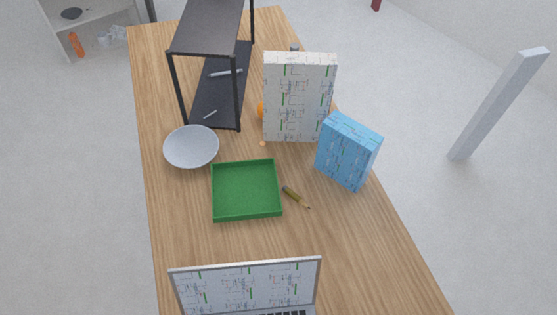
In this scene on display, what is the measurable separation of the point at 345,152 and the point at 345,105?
1.566 meters

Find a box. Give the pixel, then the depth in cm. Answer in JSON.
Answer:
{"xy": [347, 150], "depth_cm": 96.0}

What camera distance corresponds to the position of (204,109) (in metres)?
1.229

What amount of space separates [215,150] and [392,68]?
204.1 cm

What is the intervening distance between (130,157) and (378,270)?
1698 mm

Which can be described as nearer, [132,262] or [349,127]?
[349,127]

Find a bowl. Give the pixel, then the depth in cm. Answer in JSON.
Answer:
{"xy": [190, 146], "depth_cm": 114.3}

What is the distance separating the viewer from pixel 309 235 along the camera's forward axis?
38.61 inches

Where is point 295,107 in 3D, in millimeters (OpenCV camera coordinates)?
(49, -146, 1046)

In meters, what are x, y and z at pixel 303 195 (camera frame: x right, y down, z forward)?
(0.074, 0.113, 1.055)

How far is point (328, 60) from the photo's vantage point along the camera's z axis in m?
0.933

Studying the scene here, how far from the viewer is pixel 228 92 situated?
128.2cm

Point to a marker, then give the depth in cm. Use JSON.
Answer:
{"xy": [294, 196], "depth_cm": 103.2}

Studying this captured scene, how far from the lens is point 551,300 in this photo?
1.737 metres

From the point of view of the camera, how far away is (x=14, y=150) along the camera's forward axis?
2.151m

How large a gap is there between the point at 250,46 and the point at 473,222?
1.529m

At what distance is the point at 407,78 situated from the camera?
2.666m

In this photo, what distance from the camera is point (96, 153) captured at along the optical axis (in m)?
2.158

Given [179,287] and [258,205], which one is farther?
[258,205]

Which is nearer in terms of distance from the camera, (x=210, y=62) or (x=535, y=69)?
(x=210, y=62)
